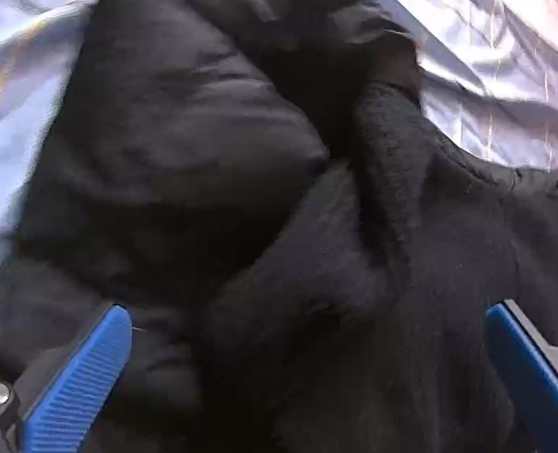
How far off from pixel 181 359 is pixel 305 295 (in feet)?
0.272

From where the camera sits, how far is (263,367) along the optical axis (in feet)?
0.709

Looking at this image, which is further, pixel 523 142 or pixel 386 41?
pixel 523 142

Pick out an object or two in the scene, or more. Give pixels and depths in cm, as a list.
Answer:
- crumpled black jacket [235,185]: 22.5 cm
- knitted black collar [405,171]: 22.3 cm

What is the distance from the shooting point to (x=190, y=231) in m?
0.231

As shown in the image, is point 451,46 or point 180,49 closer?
point 180,49

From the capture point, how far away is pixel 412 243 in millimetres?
216

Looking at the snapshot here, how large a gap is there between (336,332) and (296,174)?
0.085m

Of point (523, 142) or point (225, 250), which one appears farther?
point (523, 142)

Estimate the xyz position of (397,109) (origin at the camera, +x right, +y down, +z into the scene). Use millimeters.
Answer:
(68, -67, 237)

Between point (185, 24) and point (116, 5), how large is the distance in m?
0.048

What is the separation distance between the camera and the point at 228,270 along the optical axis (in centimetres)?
24.4

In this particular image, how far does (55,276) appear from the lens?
21.4cm

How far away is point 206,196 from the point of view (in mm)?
225

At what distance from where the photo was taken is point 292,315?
21.0 cm

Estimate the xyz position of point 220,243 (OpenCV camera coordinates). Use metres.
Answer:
(-0.032, 0.009, 0.238)

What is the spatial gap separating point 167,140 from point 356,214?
10.6 centimetres

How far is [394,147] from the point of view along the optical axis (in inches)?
8.95
